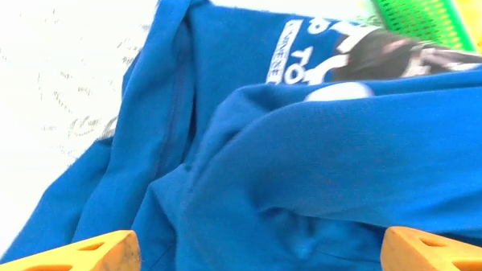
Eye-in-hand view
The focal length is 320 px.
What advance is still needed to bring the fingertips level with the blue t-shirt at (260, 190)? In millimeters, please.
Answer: 31 millimeters ahead.
